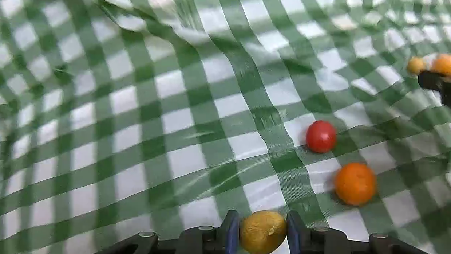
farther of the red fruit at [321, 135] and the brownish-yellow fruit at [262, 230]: red fruit
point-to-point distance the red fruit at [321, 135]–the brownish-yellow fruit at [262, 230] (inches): 5.8
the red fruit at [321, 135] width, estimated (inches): 1.2
